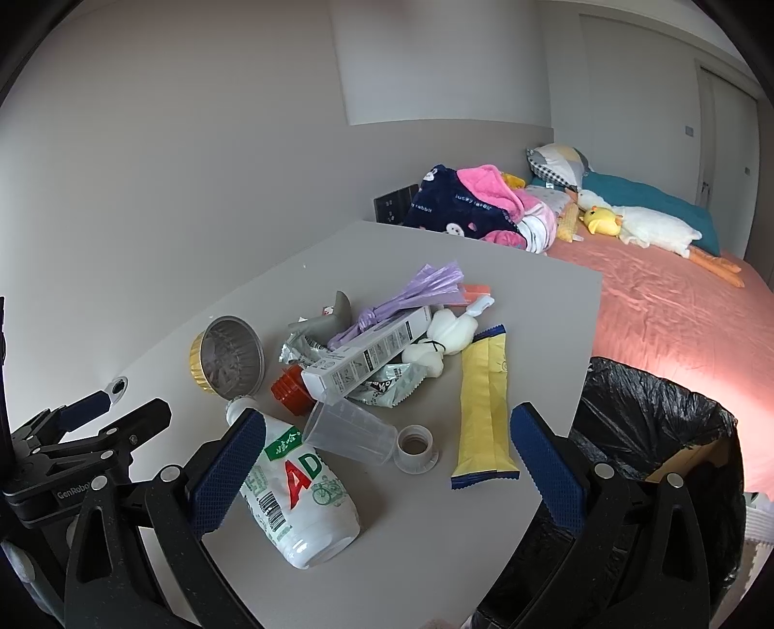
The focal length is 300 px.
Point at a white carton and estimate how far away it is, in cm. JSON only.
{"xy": [345, 367], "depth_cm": 21.5}
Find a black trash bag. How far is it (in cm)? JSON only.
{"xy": [635, 420], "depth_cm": 32.2}
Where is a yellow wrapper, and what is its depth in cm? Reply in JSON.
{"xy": [484, 444], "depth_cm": 17.7}
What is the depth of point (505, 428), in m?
0.190
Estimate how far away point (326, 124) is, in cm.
45.8
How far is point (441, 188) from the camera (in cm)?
61.8
